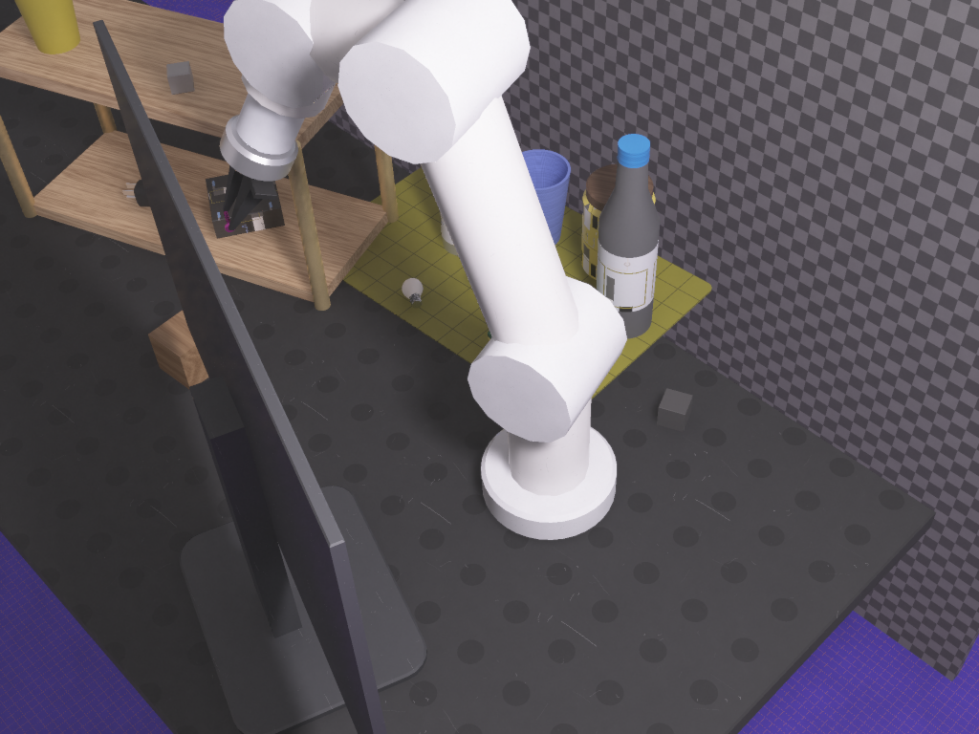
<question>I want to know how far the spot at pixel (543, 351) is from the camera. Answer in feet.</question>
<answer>3.2</answer>
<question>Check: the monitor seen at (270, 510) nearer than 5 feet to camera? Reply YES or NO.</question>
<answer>YES.</answer>
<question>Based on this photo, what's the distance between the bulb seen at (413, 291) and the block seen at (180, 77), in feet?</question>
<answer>1.1</answer>
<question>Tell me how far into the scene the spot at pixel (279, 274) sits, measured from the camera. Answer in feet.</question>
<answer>4.4</answer>
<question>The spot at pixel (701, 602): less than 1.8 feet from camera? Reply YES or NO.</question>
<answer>NO.</answer>
